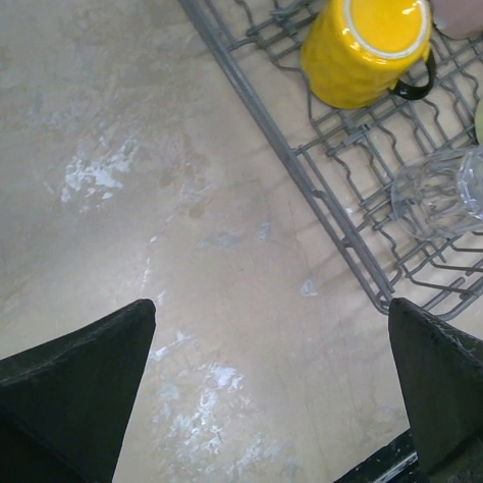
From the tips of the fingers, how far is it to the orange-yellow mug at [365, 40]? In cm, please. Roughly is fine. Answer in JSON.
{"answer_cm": 23}
